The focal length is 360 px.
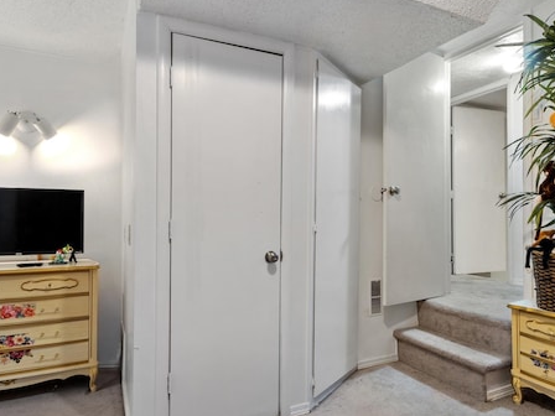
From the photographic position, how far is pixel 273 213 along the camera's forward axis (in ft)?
6.77

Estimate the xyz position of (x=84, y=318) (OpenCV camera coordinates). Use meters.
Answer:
(-1.32, 0.77, 2.45)

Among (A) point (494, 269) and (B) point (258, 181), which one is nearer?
(B) point (258, 181)

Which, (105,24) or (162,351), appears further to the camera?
(105,24)

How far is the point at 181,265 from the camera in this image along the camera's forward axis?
184 centimetres

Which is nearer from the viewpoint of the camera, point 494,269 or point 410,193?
point 410,193

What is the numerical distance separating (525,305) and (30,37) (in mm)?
3822

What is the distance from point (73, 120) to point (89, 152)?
0.91ft

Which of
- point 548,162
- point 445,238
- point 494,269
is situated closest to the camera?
point 548,162

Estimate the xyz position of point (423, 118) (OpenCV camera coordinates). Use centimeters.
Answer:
(120, -73, 300)

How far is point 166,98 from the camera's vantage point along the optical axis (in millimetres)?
1838

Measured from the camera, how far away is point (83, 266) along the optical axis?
7.96 feet

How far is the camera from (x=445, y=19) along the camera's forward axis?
6.34 ft

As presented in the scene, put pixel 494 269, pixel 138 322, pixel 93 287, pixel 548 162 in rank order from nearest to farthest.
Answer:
pixel 138 322, pixel 548 162, pixel 93 287, pixel 494 269

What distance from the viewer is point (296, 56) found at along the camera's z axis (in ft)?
7.14

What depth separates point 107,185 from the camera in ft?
9.90

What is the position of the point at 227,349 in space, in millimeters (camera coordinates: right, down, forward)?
(-272, 775, 1913)

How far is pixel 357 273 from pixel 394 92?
1436mm

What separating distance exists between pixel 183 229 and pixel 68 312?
1233 millimetres

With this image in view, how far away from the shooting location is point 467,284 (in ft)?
12.0

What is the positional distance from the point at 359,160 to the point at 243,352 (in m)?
1.58

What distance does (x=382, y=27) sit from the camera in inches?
79.3

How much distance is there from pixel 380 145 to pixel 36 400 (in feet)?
9.98
